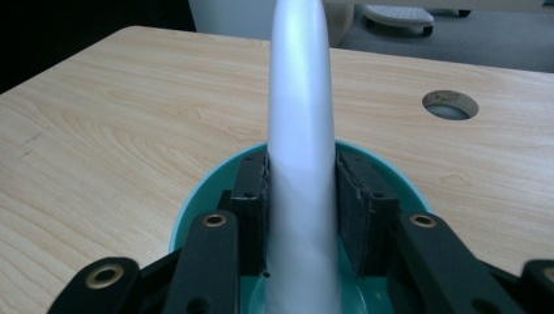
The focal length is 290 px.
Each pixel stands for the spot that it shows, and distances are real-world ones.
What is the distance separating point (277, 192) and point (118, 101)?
0.331 m

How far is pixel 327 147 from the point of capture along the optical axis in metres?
0.091

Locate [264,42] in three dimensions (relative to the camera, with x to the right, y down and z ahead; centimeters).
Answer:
(-1.7, -16.7, 41.6)

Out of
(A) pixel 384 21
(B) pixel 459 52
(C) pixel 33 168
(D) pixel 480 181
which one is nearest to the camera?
(D) pixel 480 181

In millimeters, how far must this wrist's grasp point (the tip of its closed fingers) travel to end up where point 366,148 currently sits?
155

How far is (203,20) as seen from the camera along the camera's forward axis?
1368 millimetres

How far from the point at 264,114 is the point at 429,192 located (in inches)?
6.66

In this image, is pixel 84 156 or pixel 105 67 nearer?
pixel 84 156

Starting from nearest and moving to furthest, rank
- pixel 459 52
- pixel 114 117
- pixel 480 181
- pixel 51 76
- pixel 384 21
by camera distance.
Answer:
1. pixel 480 181
2. pixel 114 117
3. pixel 51 76
4. pixel 459 52
5. pixel 384 21

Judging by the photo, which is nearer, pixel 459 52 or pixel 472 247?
pixel 472 247

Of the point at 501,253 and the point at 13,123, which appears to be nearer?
the point at 501,253

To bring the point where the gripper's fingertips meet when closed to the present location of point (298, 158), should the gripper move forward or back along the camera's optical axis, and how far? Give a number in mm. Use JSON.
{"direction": "back", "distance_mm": 22}

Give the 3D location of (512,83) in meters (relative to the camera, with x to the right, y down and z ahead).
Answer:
(0.245, -0.076, 0.292)

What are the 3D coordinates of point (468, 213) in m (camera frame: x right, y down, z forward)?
(0.134, 0.040, 0.196)

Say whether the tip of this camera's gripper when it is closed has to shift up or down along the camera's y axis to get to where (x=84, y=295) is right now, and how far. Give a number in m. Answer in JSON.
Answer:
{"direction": "down", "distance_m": 0.018}

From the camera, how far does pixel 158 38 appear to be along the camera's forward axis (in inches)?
18.48

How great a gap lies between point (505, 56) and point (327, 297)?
176.6 centimetres

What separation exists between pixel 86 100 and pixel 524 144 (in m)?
0.468

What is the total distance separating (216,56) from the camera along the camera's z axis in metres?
0.400

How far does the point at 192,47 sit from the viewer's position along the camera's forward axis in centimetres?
42.9

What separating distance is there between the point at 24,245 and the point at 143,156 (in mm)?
110

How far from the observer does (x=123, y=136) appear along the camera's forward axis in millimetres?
298

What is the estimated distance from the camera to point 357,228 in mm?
76

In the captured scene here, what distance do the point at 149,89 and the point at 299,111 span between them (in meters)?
0.323

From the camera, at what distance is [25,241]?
0.723 feet

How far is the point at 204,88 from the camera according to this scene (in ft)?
1.134

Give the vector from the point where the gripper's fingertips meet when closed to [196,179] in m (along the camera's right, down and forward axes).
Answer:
(-0.078, 0.013, 0.132)
